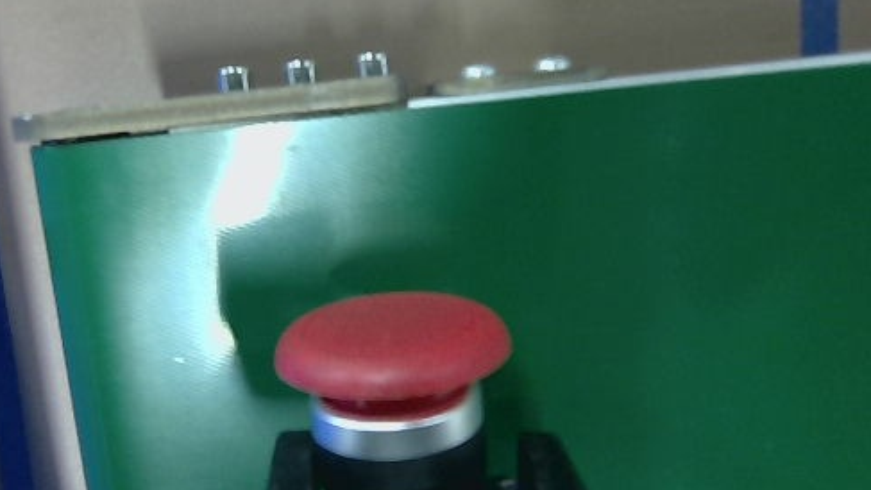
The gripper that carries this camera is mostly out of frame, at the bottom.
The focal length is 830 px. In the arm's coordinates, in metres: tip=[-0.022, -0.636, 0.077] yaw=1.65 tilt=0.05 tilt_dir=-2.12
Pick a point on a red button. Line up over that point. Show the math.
Red button: pixel (371, 353)
Spot straight below the gripper: (430, 479)
Offset right in the picture ≈ -0.010 m
Offset up in the picture ≈ 0.030 m
Picture right, in the arm's axes = (cos(yaw), sin(yaw)) = (cos(1.65), sin(1.65)) = (-0.079, 0.997)
Picture up, in the arm's axes = (-sin(yaw), cos(yaw)) = (-0.997, -0.079)
Move = offset right × picture right + offset up × picture up = -0.010 × (-0.079, 0.997) + 0.030 × (-0.997, -0.079) = (-0.029, -0.012) m
New position = tip + move = (-0.022, -0.636) + (-0.029, -0.012) = (-0.051, -0.648) m
Length of the move = √((-0.029)² + (-0.012)²) = 0.031 m
Lined up before moving (within 0.02 m)? 0.031 ≥ 0.02, so no
